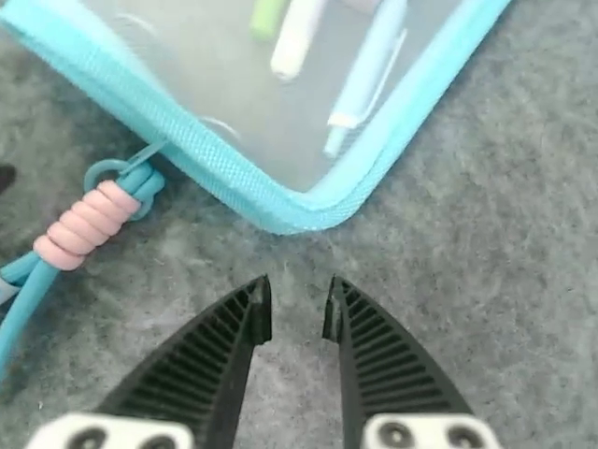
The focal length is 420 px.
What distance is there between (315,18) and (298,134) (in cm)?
4.7

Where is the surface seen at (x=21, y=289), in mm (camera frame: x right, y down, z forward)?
(-94, 21, 139)

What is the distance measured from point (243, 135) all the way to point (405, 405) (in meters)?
0.114

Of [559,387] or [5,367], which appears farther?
[559,387]

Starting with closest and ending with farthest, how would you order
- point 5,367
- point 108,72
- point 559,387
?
point 108,72, point 5,367, point 559,387

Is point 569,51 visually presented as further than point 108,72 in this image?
Yes

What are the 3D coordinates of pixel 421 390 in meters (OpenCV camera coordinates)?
(0.023, 0.034, 0.086)

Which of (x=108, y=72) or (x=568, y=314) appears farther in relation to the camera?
(x=568, y=314)

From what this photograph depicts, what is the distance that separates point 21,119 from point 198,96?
6.4 centimetres

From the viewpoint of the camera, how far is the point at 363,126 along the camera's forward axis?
0.550 ft

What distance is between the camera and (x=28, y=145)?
0.500 feet

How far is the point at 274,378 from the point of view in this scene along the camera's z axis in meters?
0.158

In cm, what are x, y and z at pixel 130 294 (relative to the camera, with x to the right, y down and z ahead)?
(-6.4, 2.5, 15.4)

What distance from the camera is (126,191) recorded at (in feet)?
0.482

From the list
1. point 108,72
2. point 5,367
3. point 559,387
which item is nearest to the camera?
point 108,72

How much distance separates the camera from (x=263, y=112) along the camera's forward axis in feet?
0.535

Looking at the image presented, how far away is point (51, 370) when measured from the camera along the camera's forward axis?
0.490ft

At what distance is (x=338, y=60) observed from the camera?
6.63 inches

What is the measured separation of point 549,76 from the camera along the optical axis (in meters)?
0.184

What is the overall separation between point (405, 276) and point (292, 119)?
0.076m

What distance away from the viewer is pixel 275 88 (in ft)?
0.538

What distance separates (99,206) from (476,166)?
145 mm

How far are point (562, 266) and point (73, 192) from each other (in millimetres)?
195
